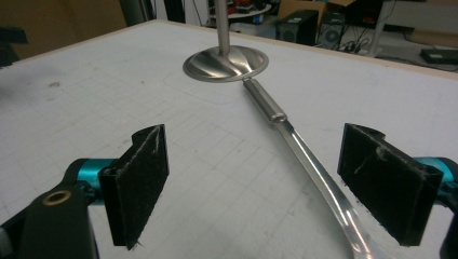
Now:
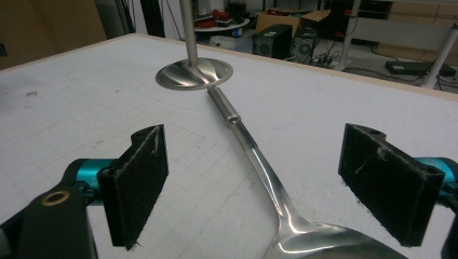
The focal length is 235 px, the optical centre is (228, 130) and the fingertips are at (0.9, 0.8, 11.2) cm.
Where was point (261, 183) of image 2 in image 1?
[323, 201]
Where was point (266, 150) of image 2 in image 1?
[321, 158]
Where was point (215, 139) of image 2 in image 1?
[258, 142]
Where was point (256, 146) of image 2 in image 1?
[311, 153]
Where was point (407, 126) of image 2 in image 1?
out of view
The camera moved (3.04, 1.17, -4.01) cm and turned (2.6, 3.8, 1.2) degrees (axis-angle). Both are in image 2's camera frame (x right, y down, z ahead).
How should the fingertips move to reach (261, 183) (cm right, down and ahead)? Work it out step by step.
Same point in image 1: (323, 201)
Lens distortion: small
Corrected for the turn = (323, 201) rotated by (-2.6, -3.8, -1.2) degrees = (308, 209)
Disparity in x = 308 − 261 = 47 px
Pixels from centre = 308 − 228 = 80 px
Depth = (focal length × move right − pixels from centre × move ahead) ÷ disparity = (235 × 3.04 − 80 × (-4.01)) ÷ 47 = (714.4 − (-320.8)) ÷ 47 = 1035.2 ÷ 47 = 22.0 cm
Right of the camera = (x − centre x) × depth ÷ focal length = (261 − 228) × 22.0 ÷ 235 = 3.1 cm
Down from the camera = (y − centre y) × depth ÷ focal length = (183 − 130) × 22.0 ÷ 235 = 5.0 cm
From the fingertips = (right, down, depth) − fingertips = (3.1, 5.0, 22.0) − (0.9, 0.8, 11.2) = (2.2, 4.2, 10.8) cm
Between the fingers? no
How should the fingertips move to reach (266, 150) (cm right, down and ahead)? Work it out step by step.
Same point in image 1: (321, 158)
Lens distortion: small
Corrected for the turn = (321, 158) rotated by (-2.6, -3.8, -1.2) degrees = (305, 166)
Disparity in x = 305 − 266 = 39 px
Pixels from centre = 305 − 228 = 77 px
Depth = (focal length × move right − pixels from centre × move ahead) ÷ disparity = (235 × 3.04 − 77 × (-4.01)) ÷ 39 = (714.4 − (-308.77)) ÷ 39 = 1023.17 ÷ 39 = 26.2 cm
Right of the camera = (x − centre x) × depth ÷ focal length = (266 − 228) × 26.2 ÷ 235 = 4.2 cm
Down from the camera = (y − centre y) × depth ÷ focal length = (150 − 130) × 26.2 ÷ 235 = 2.2 cm
From the fingertips = (right, down, depth) − fingertips = (4.2, 2.2, 26.2) − (0.9, 0.8, 11.2) = (3.3, 1.4, 15.0) cm
Between the fingers? no
